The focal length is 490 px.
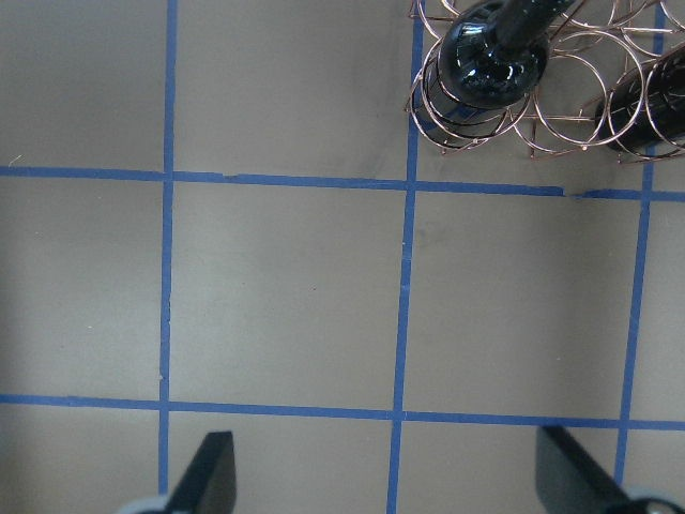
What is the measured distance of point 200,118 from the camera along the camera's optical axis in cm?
49.2

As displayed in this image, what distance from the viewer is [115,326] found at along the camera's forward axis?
51.1 cm

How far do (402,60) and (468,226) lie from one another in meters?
0.177

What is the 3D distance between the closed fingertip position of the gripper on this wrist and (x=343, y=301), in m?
0.349

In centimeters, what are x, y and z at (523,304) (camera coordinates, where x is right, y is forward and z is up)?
(18.0, 50.8, -5.2)

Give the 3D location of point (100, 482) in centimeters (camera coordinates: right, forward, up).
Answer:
(-26.6, 52.6, -24.5)

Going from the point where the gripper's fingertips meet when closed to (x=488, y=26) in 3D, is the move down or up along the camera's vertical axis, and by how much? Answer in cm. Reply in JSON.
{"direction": "up", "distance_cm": 19.9}

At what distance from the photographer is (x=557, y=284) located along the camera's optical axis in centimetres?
50.6

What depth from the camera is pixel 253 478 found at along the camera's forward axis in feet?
1.724

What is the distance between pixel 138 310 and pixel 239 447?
0.584 ft

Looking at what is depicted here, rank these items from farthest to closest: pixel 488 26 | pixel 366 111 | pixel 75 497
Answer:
pixel 75 497
pixel 366 111
pixel 488 26

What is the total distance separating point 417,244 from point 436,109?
0.155 meters

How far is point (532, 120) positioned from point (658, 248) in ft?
0.607

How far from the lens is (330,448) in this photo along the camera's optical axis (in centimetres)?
52.2

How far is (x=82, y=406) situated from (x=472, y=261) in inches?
17.08

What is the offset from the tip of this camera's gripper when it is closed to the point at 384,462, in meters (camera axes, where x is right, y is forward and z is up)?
(0.027, 0.364, -0.160)

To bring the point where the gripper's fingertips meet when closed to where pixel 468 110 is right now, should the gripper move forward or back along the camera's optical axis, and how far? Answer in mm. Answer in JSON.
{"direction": "forward", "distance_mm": 193}

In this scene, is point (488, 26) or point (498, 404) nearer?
point (488, 26)

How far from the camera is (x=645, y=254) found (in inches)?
19.79

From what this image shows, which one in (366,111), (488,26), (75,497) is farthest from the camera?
(75,497)

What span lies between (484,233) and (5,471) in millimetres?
566

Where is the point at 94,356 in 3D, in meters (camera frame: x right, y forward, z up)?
(-0.265, 0.514, -0.106)

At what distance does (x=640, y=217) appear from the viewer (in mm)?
500

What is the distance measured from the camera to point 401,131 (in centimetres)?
49.2

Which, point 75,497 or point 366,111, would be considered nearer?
point 366,111

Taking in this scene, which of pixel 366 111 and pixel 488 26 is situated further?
pixel 366 111

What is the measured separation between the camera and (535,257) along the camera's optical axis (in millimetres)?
503
